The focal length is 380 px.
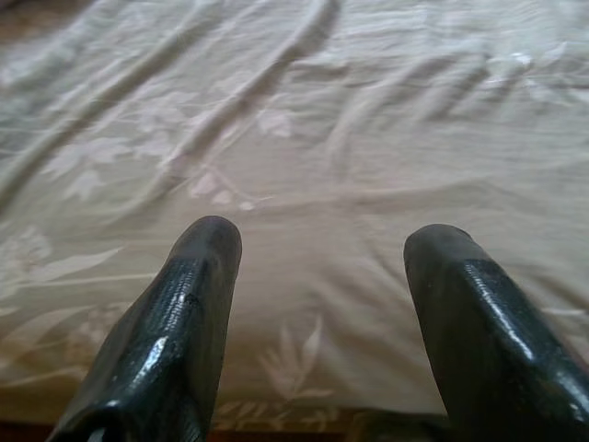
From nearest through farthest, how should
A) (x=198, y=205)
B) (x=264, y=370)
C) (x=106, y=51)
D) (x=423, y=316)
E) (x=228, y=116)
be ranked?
(x=423, y=316) < (x=264, y=370) < (x=198, y=205) < (x=228, y=116) < (x=106, y=51)

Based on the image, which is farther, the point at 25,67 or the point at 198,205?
the point at 25,67

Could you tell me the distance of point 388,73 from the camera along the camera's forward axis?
355mm

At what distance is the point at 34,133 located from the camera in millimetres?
342

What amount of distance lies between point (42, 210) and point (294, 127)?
0.224m

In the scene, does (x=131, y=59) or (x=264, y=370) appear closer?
(x=264, y=370)

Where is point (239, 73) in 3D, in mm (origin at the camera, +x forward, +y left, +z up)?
(366, 55, 147)

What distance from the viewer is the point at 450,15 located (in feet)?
1.276

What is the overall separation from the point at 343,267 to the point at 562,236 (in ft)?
0.544

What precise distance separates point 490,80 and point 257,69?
0.222m

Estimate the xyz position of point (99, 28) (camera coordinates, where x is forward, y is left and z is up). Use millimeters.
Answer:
(405, 214, 213)

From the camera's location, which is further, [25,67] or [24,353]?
[25,67]

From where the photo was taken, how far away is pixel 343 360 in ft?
0.869

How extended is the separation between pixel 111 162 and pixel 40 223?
0.075m

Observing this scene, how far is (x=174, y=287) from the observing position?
0.213 ft

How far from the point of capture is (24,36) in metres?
0.402

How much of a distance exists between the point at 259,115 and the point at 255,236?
0.395ft

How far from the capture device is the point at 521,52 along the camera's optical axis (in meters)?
0.357

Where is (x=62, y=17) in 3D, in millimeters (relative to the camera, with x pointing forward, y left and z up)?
(415, 261, 231)

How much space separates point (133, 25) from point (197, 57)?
94mm

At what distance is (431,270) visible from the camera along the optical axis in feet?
0.279

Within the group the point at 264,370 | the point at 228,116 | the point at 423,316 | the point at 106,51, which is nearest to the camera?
the point at 423,316

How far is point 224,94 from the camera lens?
354mm
